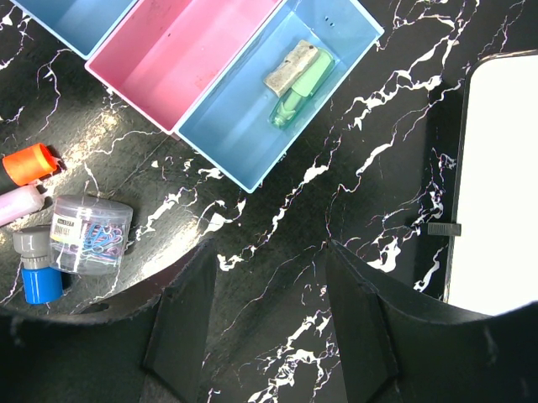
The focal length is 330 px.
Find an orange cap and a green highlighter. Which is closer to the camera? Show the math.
Orange cap: pixel (32, 163), depth ~ 27.7 cm
Green highlighter: pixel (308, 83), depth ~ 30.6 cm
Compare the depths: 27.7 < 30.6
Closer to the camera: orange cap
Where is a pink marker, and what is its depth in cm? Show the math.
Position in the image: (21, 201)
Endpoints: (13, 190), (24, 215)
Size in pixels = sqrt((24 - 13)**2 + (215 - 190)**2) = 27 px
Real size ~ 2.3 cm
Distance from the camera = focal length * real size / size in pixels = 330 * 2.3 / 27 = 28.1 cm
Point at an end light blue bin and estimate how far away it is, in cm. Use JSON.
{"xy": [229, 128], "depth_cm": 31.4}
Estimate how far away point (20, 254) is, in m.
0.297
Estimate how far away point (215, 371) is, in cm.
33.8
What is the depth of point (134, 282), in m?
0.317
